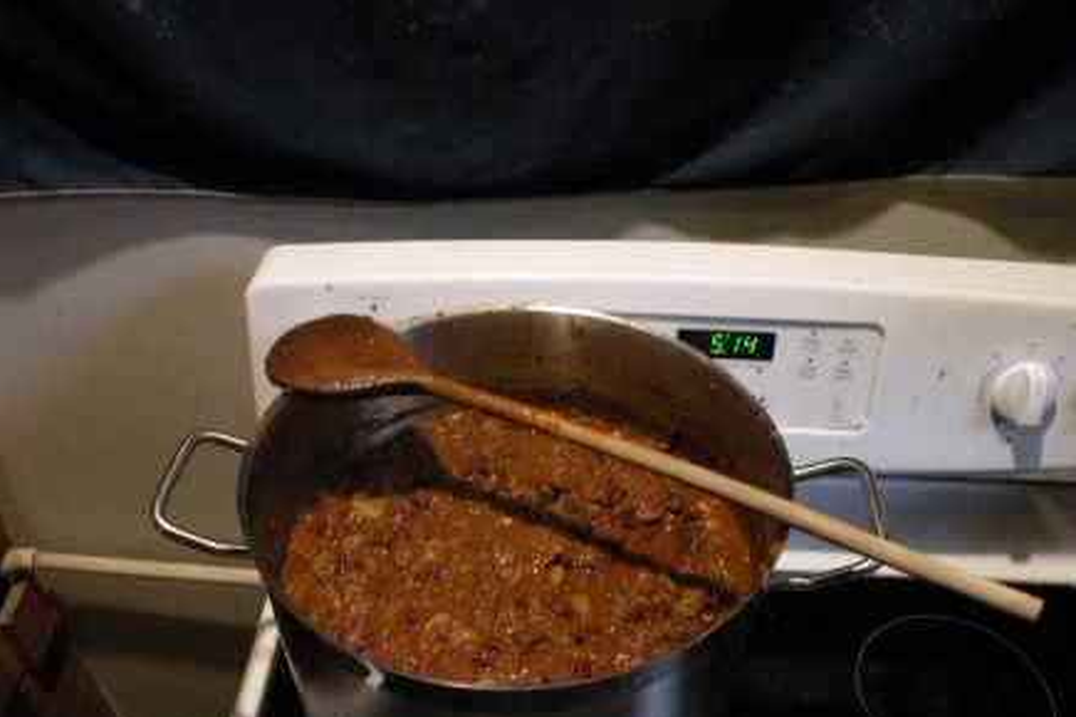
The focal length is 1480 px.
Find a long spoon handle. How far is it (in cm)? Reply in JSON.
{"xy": [748, 500], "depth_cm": 80.6}
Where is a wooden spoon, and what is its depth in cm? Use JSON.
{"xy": [399, 367], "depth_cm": 90.3}
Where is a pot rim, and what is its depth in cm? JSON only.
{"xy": [547, 688], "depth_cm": 73.4}
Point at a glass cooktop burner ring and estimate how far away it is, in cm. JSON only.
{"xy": [956, 698], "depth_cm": 98.4}
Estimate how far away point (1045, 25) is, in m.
0.939
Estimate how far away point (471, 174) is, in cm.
103.2
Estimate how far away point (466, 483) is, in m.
0.998
